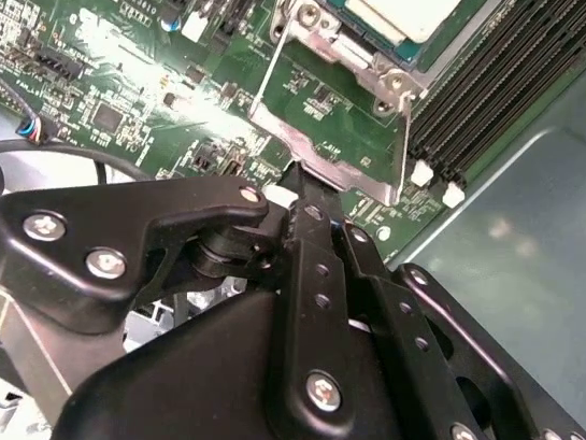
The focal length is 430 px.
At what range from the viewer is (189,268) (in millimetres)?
107

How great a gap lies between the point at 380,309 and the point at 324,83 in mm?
120

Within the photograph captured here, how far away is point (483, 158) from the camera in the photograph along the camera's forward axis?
206 mm

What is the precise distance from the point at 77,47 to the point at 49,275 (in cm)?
14.6

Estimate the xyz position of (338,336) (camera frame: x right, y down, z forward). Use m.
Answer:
(0.008, 0.020, 0.076)

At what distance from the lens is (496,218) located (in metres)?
0.19

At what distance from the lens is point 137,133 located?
19.3 cm

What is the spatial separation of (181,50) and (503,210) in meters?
0.16

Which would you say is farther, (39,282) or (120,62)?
(120,62)

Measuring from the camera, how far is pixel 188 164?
0.666 ft

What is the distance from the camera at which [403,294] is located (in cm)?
10.2

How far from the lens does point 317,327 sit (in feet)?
0.25

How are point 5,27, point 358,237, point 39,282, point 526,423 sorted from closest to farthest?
point 39,282 → point 526,423 → point 358,237 → point 5,27

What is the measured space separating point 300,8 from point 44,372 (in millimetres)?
150

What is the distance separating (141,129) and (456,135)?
0.14 meters

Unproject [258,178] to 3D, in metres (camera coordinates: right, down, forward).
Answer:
(-0.017, -0.021, 0.209)

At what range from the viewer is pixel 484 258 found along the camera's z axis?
0.619ft

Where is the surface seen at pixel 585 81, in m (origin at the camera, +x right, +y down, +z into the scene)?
(0.127, -0.060, 0.186)

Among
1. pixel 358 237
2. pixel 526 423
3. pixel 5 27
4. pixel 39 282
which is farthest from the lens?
pixel 5 27

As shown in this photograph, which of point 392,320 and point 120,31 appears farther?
point 120,31

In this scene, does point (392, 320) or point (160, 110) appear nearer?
point (392, 320)

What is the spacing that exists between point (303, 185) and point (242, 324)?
0.238 feet

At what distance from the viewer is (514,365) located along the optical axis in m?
0.10
